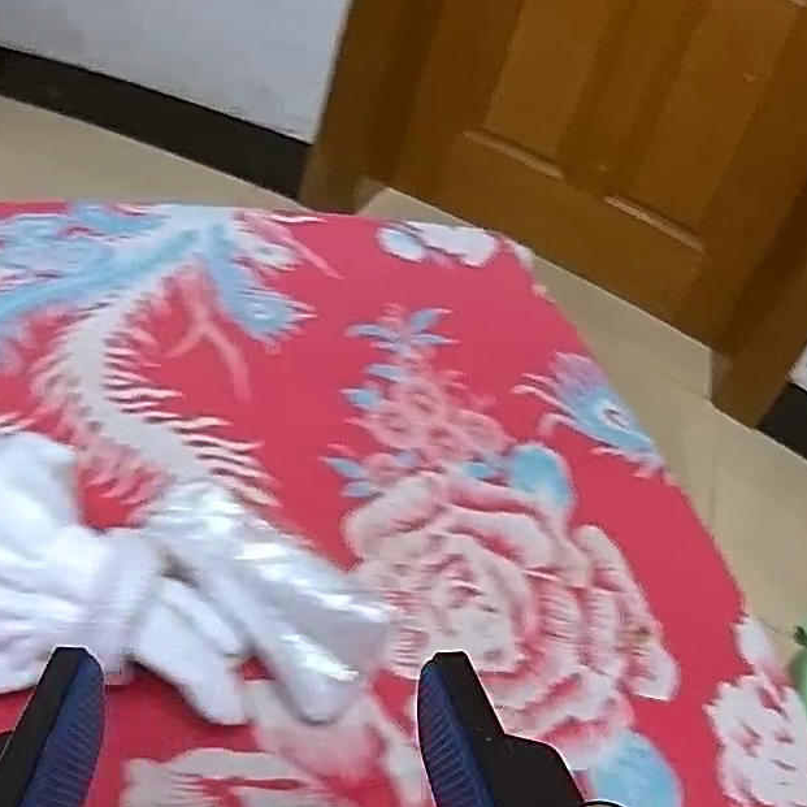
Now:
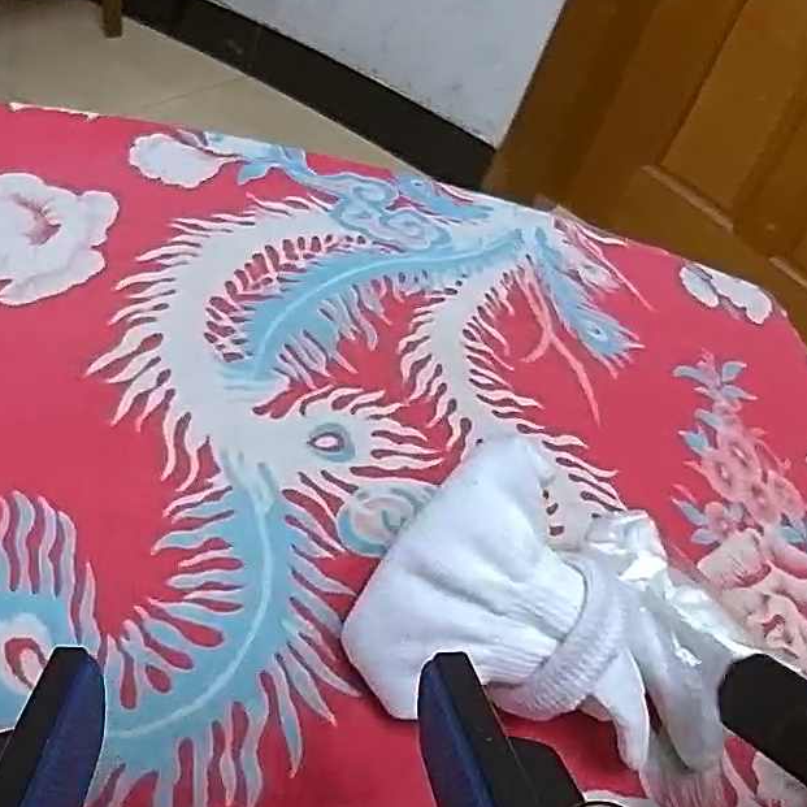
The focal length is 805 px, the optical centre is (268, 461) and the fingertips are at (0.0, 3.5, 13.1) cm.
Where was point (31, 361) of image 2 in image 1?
out of view
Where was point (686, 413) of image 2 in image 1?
[356, 371]
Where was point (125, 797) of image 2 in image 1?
out of view
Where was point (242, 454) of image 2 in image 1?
out of view
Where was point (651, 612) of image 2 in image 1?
[228, 571]
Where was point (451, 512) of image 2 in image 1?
out of view
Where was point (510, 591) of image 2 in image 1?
[29, 571]
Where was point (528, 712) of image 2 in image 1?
[109, 679]
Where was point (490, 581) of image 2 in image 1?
[9, 564]
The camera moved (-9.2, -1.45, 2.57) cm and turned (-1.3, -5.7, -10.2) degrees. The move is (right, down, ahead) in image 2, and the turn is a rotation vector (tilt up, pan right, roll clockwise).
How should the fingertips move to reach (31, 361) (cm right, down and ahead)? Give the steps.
In image 1: out of view, so can't triangulate
Depth by eye ≈ 22.5 cm
Right of the camera ≈ -6.8 cm
Down from the camera ≈ -2.9 cm
From the fingertips = (right, down, depth) − fingertips = (-6.8, -2.9, 22.5) − (0.0, 3.5, 13.1) = (-6.8, -6.4, 9.4) cm
Between the fingers? no
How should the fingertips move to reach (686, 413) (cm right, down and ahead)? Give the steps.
In image 1: (356, 371)
Lens distortion: too large to triangulate
Depth by eye ≈ 28.8 cm
Right of the camera ≈ 16.6 cm
Down from the camera ≈ -1.9 cm
From the fingertips = (right, down, depth) − fingertips = (16.6, -1.9, 28.8) − (0.0, 3.5, 13.1) = (16.6, -5.4, 15.7) cm
Between the fingers? no
